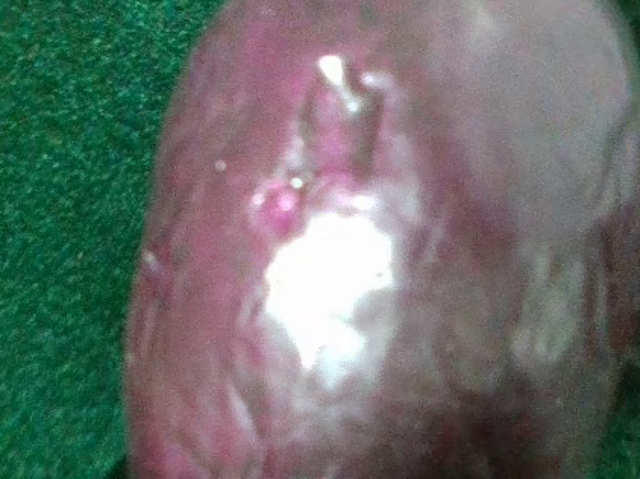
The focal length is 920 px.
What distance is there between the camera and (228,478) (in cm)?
7.5

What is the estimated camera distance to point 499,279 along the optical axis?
0.243 feet

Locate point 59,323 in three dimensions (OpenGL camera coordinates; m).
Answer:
(-0.052, -0.017, -0.183)

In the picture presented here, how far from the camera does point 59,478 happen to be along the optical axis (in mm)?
184

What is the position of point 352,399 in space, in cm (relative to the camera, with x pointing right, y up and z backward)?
(0.3, -1.3, -7.2)

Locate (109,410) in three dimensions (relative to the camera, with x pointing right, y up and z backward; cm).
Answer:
(-4.2, -3.4, -18.4)

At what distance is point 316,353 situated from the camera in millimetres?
72

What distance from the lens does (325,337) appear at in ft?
0.237

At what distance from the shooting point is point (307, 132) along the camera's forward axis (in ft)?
0.243

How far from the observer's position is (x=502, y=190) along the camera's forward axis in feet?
0.244

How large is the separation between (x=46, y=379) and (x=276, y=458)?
0.399ft

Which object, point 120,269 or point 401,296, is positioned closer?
point 401,296

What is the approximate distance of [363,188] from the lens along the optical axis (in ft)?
0.238

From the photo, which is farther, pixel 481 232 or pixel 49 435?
pixel 49 435

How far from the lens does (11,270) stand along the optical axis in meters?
0.182

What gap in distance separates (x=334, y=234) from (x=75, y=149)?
122 millimetres

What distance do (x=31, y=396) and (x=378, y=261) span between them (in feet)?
0.429

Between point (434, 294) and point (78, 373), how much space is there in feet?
0.417

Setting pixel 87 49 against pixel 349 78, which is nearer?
pixel 349 78

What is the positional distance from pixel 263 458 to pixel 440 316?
1.8 centimetres
